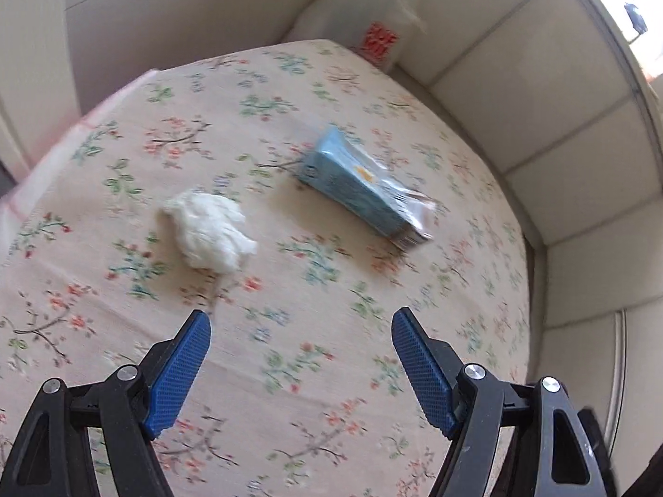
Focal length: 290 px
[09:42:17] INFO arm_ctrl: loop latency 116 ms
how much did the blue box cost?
i can't tell its price from the photo.
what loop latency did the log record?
116 ms
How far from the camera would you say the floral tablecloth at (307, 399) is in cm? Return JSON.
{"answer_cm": 17.6}
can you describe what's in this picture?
a gripper with two blue-padded fingers is over a flower-patterned cloth that has a crumpled white wad and a light blue box on it, with pale tiled surfaces around the edge.
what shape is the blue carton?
it's a long rectangular box.
